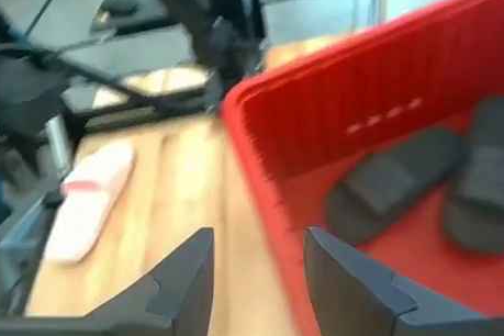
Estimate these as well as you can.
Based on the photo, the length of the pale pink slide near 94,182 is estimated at 24.6 cm.
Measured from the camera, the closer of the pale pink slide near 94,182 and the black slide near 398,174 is the black slide.
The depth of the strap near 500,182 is 41.6 cm.
